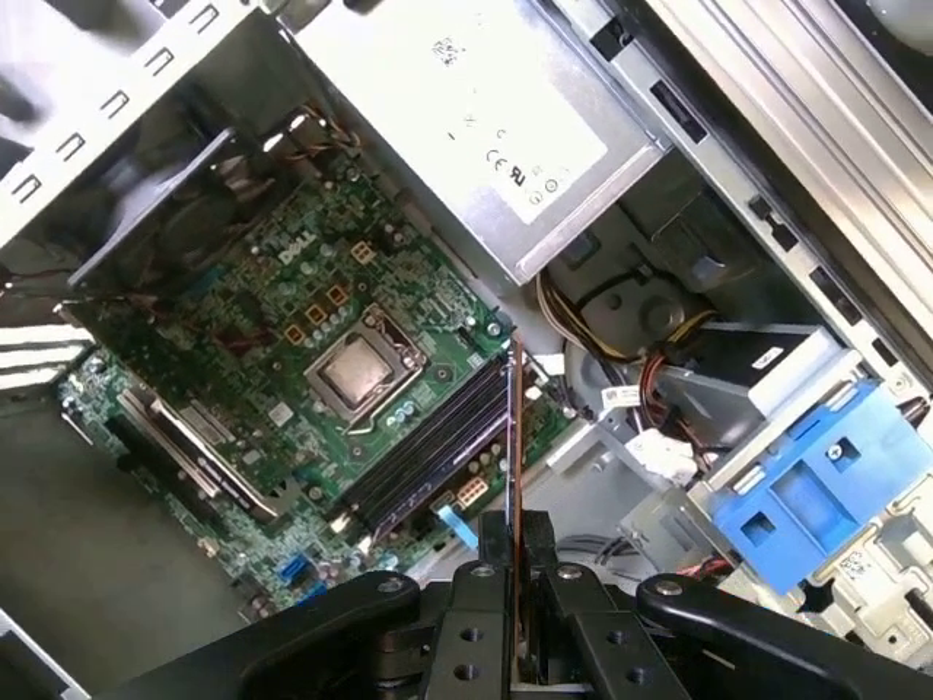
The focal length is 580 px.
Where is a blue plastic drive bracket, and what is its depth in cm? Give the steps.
Location: (817, 467)
Edge pixels: (740, 553), (903, 418)
Size in the image = √((903 − 740)² + (553 − 418)²) = 212 px
True size ≈ 8.0 cm
Depth = focal length × true size / size in the image = 580 × 8.0 / 212 = 21.9 cm
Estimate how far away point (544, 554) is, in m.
0.14
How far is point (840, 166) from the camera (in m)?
0.37
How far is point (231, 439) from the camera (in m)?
0.32
